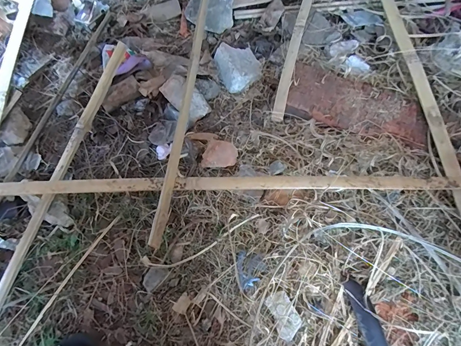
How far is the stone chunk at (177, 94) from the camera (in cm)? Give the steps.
Edge pixels: (167, 79), (204, 116)
Actual span ≈ 10.7 cm
Span in the image = √((204 − 167)² + (116 − 79)²) = 52 px
Focal length ≈ 300 px
Distance = focal length × actual span ÷ span in the image = 300 × 10.7 ÷ 52 = 61.7 cm
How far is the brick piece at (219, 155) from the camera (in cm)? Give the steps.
Edge pixels: (202, 154), (238, 154)
Actual span ≈ 7.2 cm
Span in the image = 238 − 202 = 36 px
Distance = focal length × actual span ÷ span in the image = 300 × 7.2 ÷ 36 = 60.0 cm
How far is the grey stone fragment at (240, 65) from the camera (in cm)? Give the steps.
Edge pixels: (232, 47), (232, 93)
Actual span ≈ 10.5 cm
Span in the image = 93 − 47 = 46 px
Distance = focal length × actual span ÷ span in the image = 300 × 10.5 ÷ 46 = 68.5 cm
